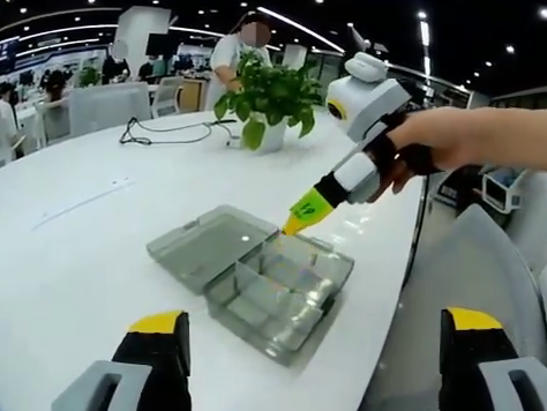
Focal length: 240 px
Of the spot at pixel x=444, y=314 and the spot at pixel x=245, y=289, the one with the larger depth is the spot at pixel x=245, y=289.
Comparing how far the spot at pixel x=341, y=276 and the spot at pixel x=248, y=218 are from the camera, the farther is the spot at pixel x=248, y=218.
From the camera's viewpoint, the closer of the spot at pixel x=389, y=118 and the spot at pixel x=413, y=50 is the spot at pixel x=389, y=118.
